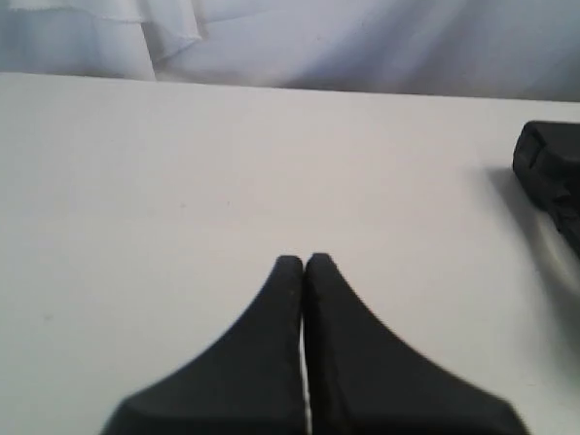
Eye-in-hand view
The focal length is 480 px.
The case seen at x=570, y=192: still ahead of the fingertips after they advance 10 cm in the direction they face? yes
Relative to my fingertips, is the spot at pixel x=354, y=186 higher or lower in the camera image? The spot at pixel x=354, y=186 is higher in the camera image.
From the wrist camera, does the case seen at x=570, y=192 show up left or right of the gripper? Confirmed: right.
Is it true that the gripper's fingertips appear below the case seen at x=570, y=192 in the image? Yes.
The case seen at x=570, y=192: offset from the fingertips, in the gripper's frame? Go 23.0 cm right, 8.4 cm down and 28.5 cm forward.
